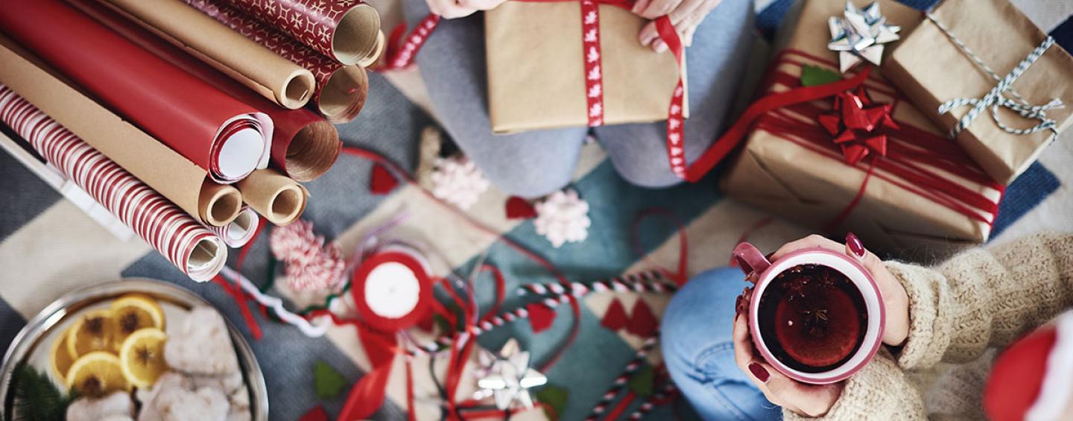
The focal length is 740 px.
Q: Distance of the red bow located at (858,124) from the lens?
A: 660 mm.
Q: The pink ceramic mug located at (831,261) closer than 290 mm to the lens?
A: No.
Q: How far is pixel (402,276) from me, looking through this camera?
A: 808 mm.
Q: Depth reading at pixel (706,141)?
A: 752 mm.
